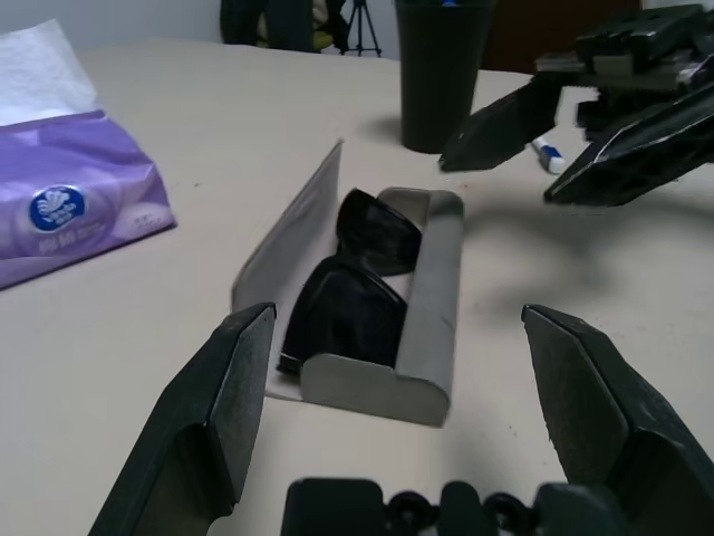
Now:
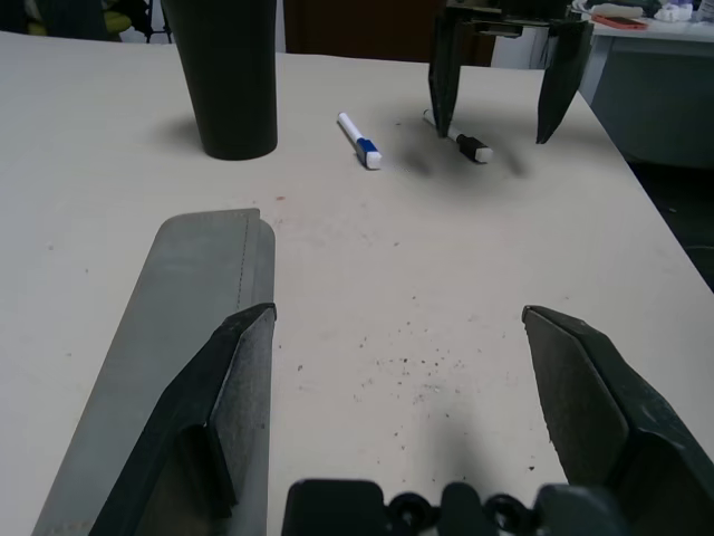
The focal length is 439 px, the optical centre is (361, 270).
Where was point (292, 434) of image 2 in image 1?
[467, 357]
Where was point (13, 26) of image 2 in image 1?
[247, 41]
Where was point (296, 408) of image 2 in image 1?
[471, 340]
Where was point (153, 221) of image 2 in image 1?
hidden
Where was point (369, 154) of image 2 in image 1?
[553, 159]
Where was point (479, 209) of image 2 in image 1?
[662, 220]
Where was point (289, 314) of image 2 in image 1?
[469, 274]
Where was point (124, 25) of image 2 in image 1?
[327, 42]
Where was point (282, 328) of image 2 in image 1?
[462, 283]
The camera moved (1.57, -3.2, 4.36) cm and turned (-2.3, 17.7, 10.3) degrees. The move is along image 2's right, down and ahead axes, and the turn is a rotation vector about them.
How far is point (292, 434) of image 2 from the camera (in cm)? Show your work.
Same point in image 1: (467, 357)
Lens distortion: small
With the camera's turn undone = (467, 357) rotated by (2.3, -17.7, -10.3) degrees = (342, 329)
Disparity in y = 329 - 434 = -105 px
Pixels from centre = 329 - 270 = 59 px
Depth = (focal length · move down - pixels from centre · move ahead) / disparity = (439 · (-3.2) - 59 · 4.36) / (-105) = (-1404.8 - 257.24) / (-105) = -1662.04 / (-105) = 15.8 cm
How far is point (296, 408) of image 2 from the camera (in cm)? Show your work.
Same point in image 1: (471, 340)
Lens distortion: small
With the camera's turn undone = (471, 340) rotated by (2.3, -17.7, -10.3) degrees = (342, 312)
Disparity in y = 312 - 408 = -96 px
Pixels from centre = 312 - 270 = 42 px
Depth = (focal length · move down - pixels from centre · move ahead) / disparity = (439 · (-3.2) - 42 · 4.36) / (-96) = (-1404.8 - 183.12) / (-96) = -1587.92 / (-96) = 16.5 cm
